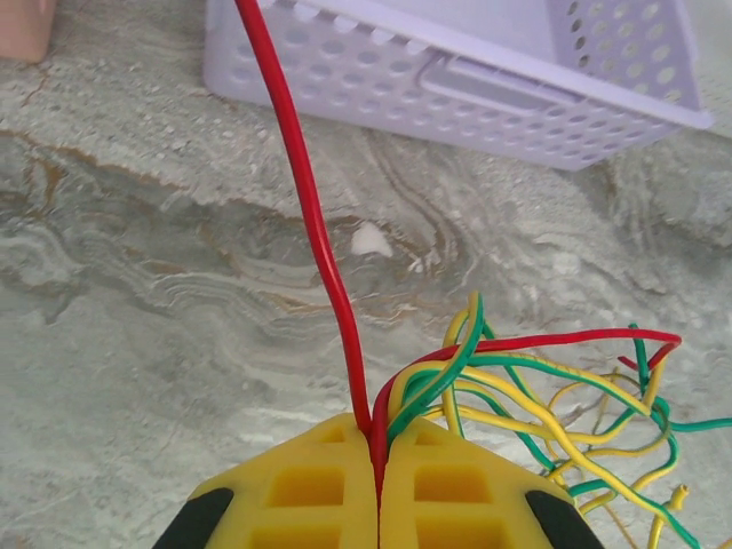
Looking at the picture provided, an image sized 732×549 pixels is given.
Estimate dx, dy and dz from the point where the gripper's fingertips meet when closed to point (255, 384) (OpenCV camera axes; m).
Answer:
(-0.048, 0.010, 0.089)

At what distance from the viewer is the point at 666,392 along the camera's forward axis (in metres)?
0.286

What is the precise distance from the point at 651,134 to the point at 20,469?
318 mm

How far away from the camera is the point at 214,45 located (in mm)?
173

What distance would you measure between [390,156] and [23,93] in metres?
0.161

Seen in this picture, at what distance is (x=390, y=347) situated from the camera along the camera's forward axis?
21.2cm

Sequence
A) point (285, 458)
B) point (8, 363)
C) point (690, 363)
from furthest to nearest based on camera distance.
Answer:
point (690, 363)
point (8, 363)
point (285, 458)

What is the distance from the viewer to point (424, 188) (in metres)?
0.244

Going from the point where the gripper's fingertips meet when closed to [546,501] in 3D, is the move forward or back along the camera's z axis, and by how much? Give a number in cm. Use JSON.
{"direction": "back", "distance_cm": 3.3}

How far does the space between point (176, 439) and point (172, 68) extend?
6.28 inches

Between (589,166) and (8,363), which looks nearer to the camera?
(8,363)

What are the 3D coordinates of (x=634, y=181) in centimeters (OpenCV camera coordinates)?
(19.4, -6.9, 32.9)

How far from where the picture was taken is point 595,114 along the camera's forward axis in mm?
219

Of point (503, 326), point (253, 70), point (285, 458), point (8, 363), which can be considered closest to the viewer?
point (285, 458)

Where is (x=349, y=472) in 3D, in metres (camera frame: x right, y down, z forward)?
(-0.003, 0.030, 0.069)

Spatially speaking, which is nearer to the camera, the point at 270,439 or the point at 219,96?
the point at 270,439

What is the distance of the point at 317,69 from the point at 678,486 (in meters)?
0.309

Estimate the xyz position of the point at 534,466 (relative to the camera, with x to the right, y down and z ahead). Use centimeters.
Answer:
(8.4, 9.8, 22.9)

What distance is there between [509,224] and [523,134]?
0.052 meters

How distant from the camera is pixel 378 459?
0.239 feet

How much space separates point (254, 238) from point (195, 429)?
8.1 centimetres

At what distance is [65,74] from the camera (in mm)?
181

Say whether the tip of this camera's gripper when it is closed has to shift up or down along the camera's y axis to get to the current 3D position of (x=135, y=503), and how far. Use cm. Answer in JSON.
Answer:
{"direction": "down", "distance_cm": 4.5}

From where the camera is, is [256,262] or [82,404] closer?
[82,404]

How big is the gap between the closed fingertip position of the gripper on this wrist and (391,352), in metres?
0.119

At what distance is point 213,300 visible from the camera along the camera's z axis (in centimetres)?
18.3

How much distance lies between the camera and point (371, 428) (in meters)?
0.083
